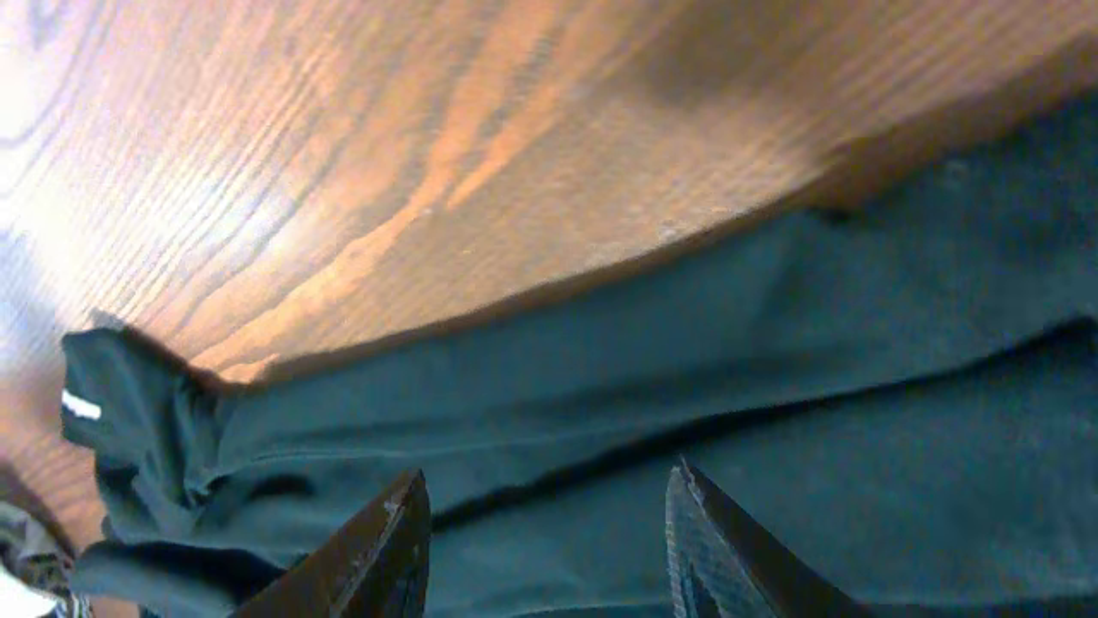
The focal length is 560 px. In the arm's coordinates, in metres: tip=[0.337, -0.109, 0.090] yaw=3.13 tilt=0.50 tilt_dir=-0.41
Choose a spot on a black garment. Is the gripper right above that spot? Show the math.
Black garment: pixel (920, 486)
Going straight down, the gripper lands at: (686, 346)
Offset right in the image ≈ 0.071 m
Offset up in the image ≈ -0.033 m
Image right, in the arm's axes = (cos(yaw), sin(yaw)) = (cos(3.13), sin(3.13)) = (-1.000, 0.012)
Image up, in the arm's axes = (-sin(yaw), cos(yaw)) = (-0.012, -1.000)
Move = offset right × image right + offset up × image up = 0.071 × (-1.000, 0.012) + (-0.033) × (-0.012, -1.000) = (-0.071, 0.034) m
Goal = tip + move = (0.337, -0.109) + (-0.071, 0.034) = (0.266, -0.075) m
Distance to move = √((-0.071)² + 0.034²) = 0.079 m
Lined up (within 0.02 m)? 0.079 ≥ 0.02, so no
